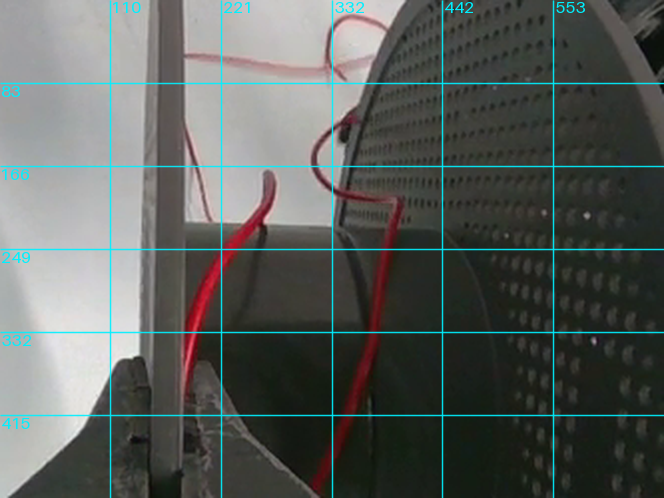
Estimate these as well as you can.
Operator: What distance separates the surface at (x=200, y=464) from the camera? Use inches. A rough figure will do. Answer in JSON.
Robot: {"result_in": 4}
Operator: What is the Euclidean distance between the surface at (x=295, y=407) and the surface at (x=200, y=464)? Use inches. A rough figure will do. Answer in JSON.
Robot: {"result_in": 3}
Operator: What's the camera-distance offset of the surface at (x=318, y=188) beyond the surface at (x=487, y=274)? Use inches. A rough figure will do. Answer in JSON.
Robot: {"result_in": 13}
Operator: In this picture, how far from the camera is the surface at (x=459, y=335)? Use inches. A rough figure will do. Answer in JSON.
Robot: {"result_in": 6}
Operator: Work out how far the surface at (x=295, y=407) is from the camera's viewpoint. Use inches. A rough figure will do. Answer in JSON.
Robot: {"result_in": 6}
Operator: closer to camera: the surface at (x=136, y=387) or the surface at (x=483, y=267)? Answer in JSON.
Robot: {"result": "surface at (x=136, y=387)"}
